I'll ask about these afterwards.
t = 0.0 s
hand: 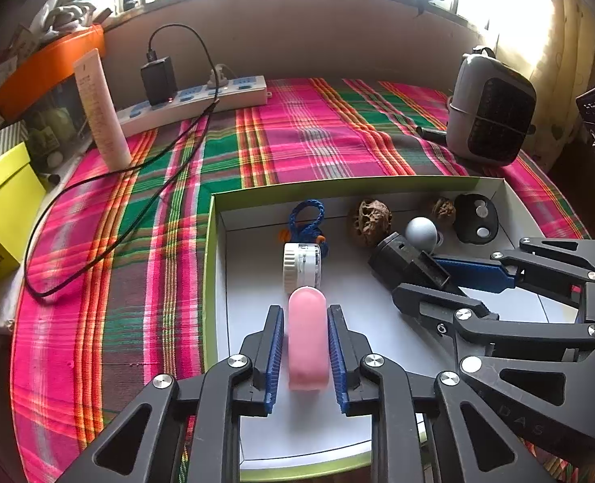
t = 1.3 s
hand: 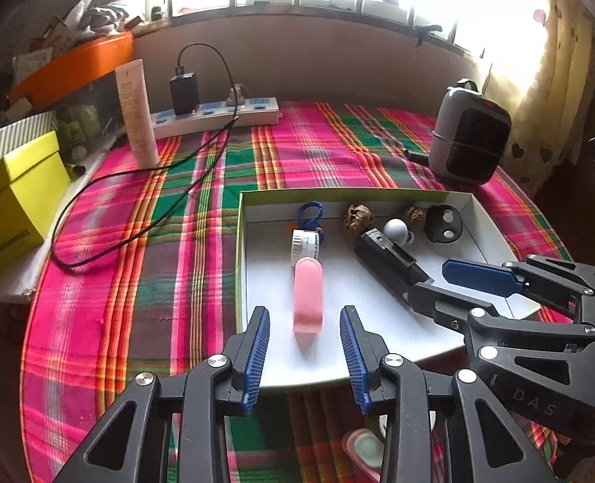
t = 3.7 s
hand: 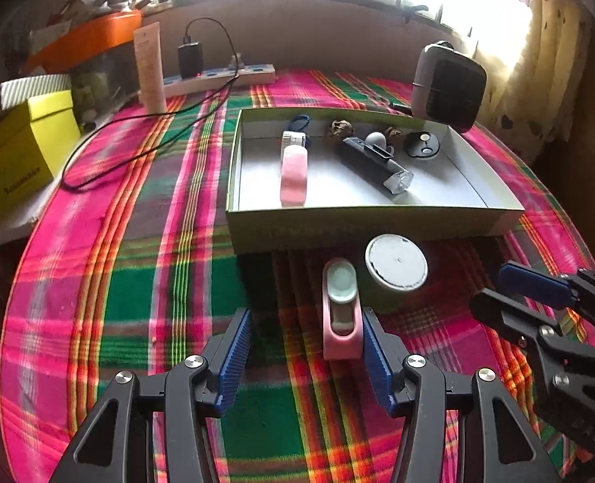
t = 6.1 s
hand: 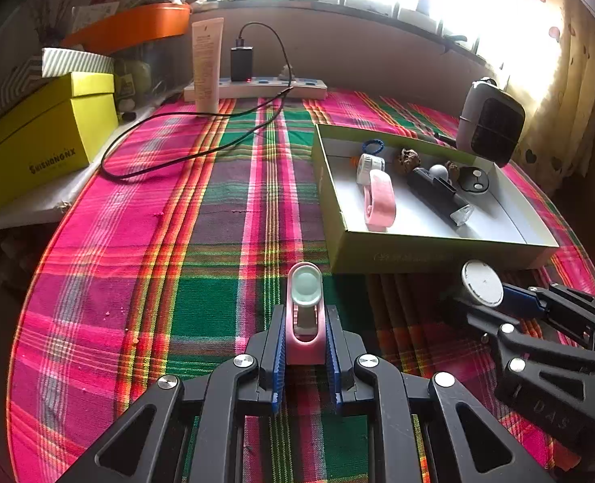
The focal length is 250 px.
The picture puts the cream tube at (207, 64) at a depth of 10 inches.
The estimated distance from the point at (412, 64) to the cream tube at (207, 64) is 21 inches.
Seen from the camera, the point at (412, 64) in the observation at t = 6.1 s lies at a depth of 19 inches.
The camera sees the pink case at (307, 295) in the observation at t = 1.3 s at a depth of 6 inches.
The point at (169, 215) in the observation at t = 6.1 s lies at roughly 7 inches from the camera.
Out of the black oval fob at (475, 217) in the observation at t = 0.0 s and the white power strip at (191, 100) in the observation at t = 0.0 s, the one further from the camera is the white power strip.
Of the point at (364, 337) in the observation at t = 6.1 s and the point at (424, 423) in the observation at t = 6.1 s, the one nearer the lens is the point at (424, 423) in the observation at t = 6.1 s.
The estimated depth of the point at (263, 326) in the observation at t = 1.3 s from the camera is 4 inches.
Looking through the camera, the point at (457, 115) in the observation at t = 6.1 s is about 22 inches away.
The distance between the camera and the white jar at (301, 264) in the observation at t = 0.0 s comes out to 5 inches.
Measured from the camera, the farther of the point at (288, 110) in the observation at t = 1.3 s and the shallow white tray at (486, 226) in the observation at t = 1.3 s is the point at (288, 110) in the observation at t = 1.3 s.
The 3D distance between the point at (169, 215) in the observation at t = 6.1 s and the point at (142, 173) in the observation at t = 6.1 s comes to 3 inches.
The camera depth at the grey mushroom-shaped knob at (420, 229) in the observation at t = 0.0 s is 6 inches.
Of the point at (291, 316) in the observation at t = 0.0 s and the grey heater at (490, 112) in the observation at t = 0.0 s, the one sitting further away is the grey heater at (490, 112) in the observation at t = 0.0 s.
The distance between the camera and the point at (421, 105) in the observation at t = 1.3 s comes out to 21 inches.
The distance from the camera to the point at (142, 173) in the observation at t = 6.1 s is 8 inches.
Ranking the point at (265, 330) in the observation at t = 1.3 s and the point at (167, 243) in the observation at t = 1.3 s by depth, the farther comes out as the point at (167, 243) in the observation at t = 1.3 s.
